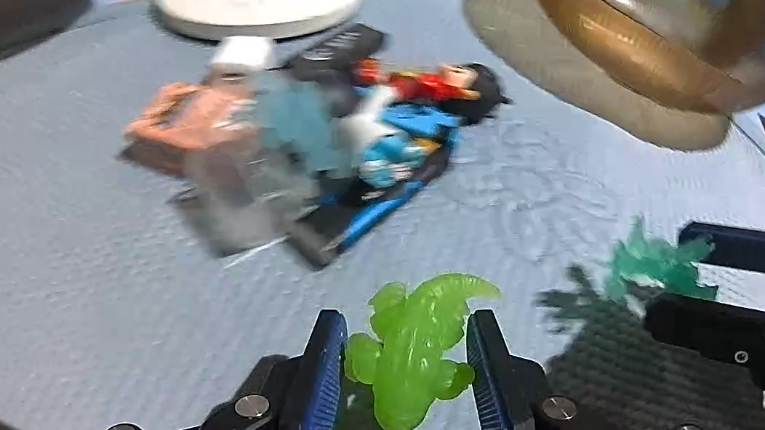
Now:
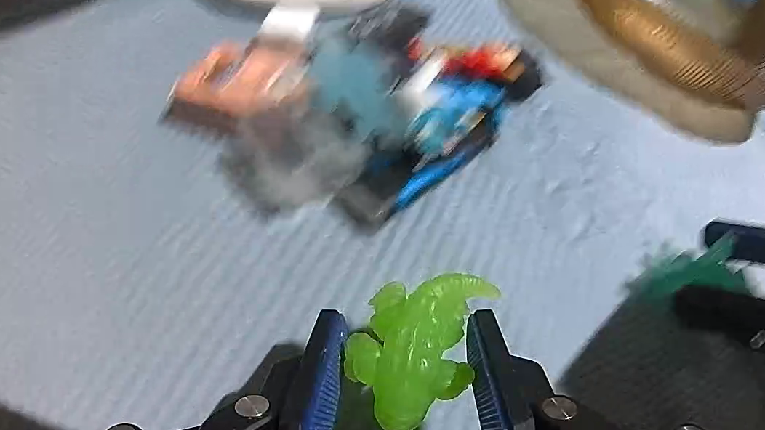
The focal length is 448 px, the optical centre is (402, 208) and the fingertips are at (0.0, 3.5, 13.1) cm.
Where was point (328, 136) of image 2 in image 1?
[278, 172]
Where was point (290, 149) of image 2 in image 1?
[242, 186]
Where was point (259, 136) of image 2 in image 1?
[211, 175]
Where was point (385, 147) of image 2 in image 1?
[338, 177]
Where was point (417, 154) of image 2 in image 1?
[369, 184]
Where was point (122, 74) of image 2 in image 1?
[83, 109]
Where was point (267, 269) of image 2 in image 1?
[224, 306]
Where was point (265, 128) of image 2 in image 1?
[217, 165]
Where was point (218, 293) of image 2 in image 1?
[181, 326]
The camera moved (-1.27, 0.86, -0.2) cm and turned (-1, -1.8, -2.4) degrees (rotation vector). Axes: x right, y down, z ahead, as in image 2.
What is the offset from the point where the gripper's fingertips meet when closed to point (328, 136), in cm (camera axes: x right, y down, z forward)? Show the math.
In image 1: (278, 172)
Lens distortion: too large to triangulate
Estimated depth ≈ 16.1 cm
Right of the camera = (x - centre x) × depth / focal length = (328 - 402) × 16.1 / 448 = -2.7 cm
Down from the camera = (y - centre y) × depth / focal length = (136 - 208) × 16.1 / 448 = -2.6 cm
From the fingertips = (right, down, depth) - fingertips = (-2.7, -2.6, 16.1) - (0.0, 3.5, 13.1) = (-2.7, -6.1, 3.0) cm
Is that point where the fingertips would close? no
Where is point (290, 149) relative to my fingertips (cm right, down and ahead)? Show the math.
In image 1: (242, 186)
Lens distortion: too large to triangulate
Estimated depth ≈ 16.0 cm
Right of the camera = (x - centre x) × depth / focal length = (290 - 402) × 16.0 / 448 = -4.0 cm
Down from the camera = (y - centre y) × depth / focal length = (149 - 208) × 16.0 / 448 = -2.1 cm
From the fingertips = (right, down, depth) - fingertips = (-4.0, -2.1, 16.0) - (0.0, 3.5, 13.1) = (-4.0, -5.6, 2.9) cm
Is that point where the fingertips would close? no
